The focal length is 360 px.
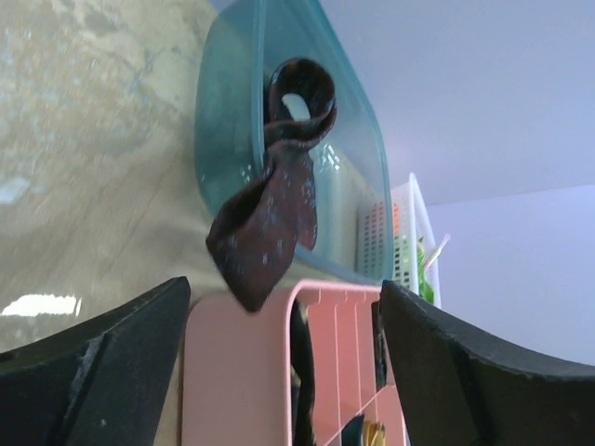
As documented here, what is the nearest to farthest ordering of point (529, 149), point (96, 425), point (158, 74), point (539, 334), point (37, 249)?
point (96, 425) → point (37, 249) → point (158, 74) → point (529, 149) → point (539, 334)

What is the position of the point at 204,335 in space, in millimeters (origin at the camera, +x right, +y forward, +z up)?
(-62, 227, -69)

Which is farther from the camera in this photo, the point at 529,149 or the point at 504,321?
the point at 504,321

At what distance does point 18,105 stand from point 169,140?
92 mm

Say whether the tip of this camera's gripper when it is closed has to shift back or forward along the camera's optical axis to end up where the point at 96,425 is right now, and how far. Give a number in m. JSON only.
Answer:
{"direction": "back", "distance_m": 0.071}

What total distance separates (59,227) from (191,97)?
0.466 feet

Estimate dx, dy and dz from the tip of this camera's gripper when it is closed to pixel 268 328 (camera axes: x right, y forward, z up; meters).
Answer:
(-0.012, 0.054, -0.033)

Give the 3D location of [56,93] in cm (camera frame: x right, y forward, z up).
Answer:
(-12.4, 17.9, 6.6)

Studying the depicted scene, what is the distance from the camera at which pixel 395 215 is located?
0.593 m

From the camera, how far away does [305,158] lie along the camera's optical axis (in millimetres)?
358

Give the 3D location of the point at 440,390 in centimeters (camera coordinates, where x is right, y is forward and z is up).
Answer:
(3.1, 8.2, -3.7)

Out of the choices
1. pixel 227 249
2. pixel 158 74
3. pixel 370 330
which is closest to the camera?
pixel 227 249

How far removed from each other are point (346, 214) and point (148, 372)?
477mm

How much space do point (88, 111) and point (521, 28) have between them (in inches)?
15.77

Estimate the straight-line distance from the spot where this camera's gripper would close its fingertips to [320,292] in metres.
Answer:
0.114

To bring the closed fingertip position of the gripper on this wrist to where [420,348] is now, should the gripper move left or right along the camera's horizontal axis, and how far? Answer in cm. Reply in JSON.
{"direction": "right", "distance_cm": 3.9}

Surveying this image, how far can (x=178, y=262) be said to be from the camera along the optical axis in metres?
0.243

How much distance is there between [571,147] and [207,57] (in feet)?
2.158

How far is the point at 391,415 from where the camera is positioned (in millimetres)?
436

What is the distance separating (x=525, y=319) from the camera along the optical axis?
832mm

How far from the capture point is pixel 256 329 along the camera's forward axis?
8.14 inches

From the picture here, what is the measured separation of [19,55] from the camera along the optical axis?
166 millimetres

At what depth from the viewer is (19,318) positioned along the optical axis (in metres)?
0.155

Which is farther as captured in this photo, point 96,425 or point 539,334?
point 539,334

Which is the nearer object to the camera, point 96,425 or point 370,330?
point 96,425

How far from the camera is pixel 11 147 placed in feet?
0.521

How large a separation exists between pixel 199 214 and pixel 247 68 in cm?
10.8
